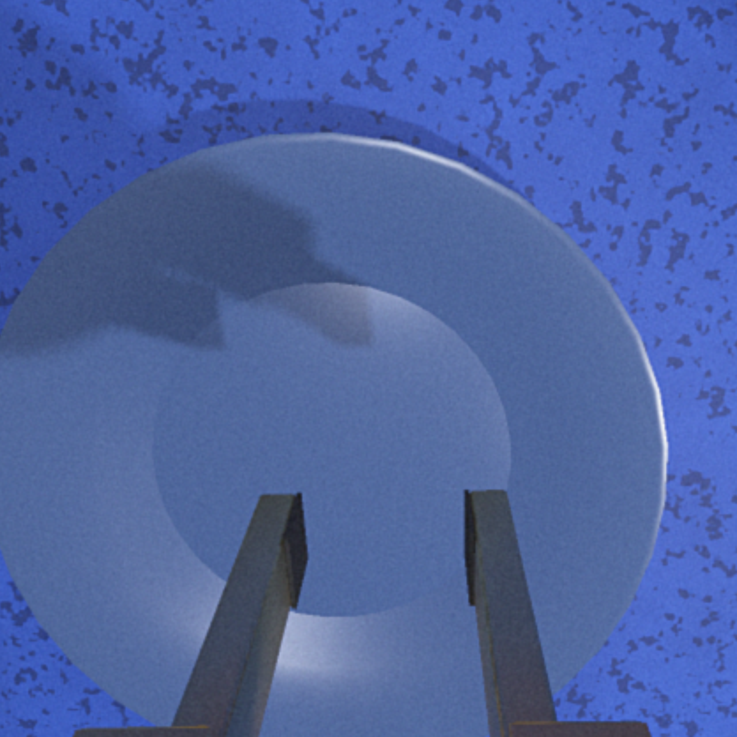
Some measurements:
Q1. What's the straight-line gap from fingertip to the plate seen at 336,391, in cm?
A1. I'd put it at 7.6 centimetres.

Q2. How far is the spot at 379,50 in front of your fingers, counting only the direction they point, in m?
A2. 0.094 metres in the pointing direction.

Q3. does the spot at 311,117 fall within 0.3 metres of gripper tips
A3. yes

